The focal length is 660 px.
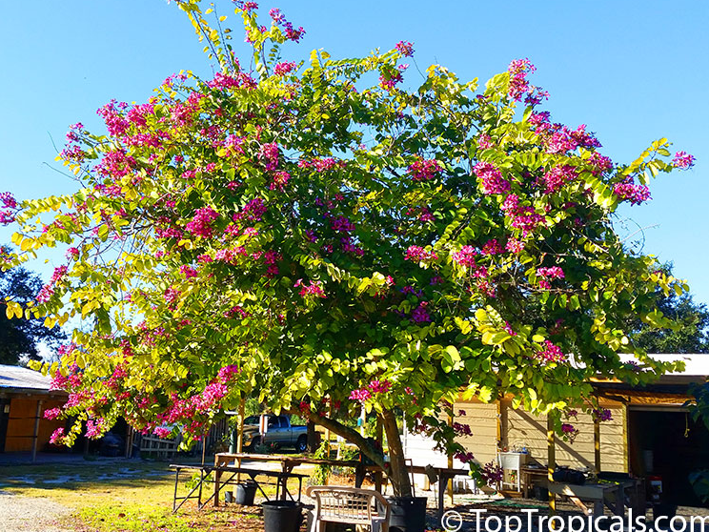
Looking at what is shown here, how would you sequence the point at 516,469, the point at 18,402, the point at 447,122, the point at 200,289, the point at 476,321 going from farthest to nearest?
the point at 18,402, the point at 516,469, the point at 447,122, the point at 200,289, the point at 476,321

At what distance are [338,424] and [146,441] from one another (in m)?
20.1

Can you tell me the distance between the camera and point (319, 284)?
6.18m

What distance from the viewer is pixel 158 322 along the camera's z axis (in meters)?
7.09

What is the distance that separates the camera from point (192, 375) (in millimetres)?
8069

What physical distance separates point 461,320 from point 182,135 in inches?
137

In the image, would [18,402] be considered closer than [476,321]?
No

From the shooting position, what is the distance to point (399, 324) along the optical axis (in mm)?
6635

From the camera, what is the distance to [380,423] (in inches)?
391

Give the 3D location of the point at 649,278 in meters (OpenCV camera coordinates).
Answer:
(2.66, 0.12, 5.98)

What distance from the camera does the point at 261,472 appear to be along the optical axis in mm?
11582

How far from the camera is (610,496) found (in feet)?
34.5

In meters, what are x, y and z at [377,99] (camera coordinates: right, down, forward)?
(0.29, -2.07, 8.22)

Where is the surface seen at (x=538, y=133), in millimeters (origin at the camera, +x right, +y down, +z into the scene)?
(1886, -1350, 6778)

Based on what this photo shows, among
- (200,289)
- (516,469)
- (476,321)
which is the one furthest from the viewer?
(516,469)

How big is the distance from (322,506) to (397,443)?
1.27 metres

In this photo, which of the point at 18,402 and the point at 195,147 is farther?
the point at 18,402

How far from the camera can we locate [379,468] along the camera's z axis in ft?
31.5

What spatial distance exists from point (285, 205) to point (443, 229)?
1.70 meters

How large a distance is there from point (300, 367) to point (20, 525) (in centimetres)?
673

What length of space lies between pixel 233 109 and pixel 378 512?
5203 millimetres

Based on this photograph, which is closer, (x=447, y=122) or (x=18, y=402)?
(x=447, y=122)

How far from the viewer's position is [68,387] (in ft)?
27.6
